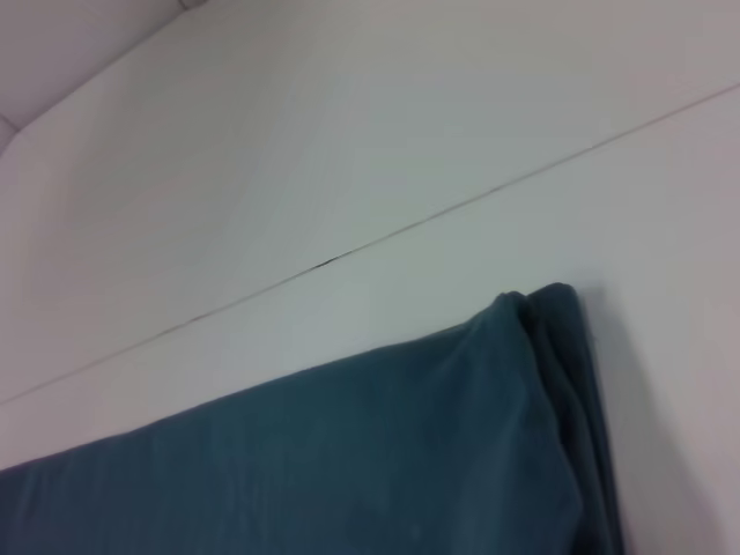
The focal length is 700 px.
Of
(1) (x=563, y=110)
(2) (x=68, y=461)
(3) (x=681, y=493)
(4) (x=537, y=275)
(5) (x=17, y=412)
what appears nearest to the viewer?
(3) (x=681, y=493)

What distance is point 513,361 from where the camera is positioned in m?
0.273

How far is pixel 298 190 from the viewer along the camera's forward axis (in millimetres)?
493

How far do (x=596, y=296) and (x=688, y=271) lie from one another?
0.120 ft

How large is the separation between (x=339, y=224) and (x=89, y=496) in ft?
0.713

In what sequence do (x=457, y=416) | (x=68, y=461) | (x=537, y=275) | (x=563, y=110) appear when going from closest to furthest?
1. (x=457, y=416)
2. (x=537, y=275)
3. (x=563, y=110)
4. (x=68, y=461)

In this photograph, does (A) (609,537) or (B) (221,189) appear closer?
(A) (609,537)

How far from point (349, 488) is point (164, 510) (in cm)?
12.4

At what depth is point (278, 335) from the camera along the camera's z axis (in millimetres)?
406

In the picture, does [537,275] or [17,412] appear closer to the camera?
[537,275]

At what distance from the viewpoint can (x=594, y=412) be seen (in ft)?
0.845

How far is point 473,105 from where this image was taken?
427mm

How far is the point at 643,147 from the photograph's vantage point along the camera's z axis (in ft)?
1.070

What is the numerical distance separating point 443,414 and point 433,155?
0.189 meters

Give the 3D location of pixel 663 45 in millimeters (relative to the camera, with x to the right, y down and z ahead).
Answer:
(145, -119, 359)

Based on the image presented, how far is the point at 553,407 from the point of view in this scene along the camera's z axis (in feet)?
0.853

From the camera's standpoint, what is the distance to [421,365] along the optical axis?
30.6 cm

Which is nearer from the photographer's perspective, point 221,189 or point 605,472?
point 605,472

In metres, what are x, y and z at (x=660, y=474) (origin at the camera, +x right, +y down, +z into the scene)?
(0.095, 0.065, 0.237)

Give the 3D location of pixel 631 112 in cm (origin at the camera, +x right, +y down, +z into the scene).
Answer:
(12.4, -8.2, 34.4)

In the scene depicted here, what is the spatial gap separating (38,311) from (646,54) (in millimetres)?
544

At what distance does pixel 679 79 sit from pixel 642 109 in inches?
0.85

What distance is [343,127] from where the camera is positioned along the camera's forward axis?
1.663 ft
